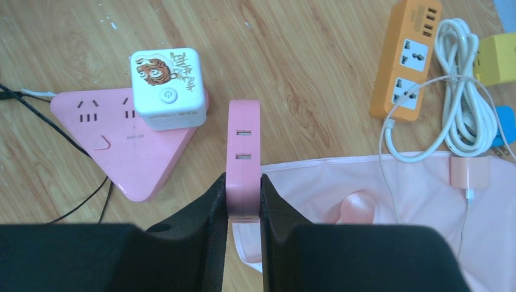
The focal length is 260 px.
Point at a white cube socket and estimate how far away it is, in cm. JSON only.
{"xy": [165, 69], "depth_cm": 21.5}
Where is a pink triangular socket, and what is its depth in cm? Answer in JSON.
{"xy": [135, 152], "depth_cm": 25.4}
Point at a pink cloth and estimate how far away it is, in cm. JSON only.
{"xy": [334, 188], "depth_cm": 33.1}
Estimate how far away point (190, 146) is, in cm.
30.5
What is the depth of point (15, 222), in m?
0.27
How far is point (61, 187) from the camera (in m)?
0.28
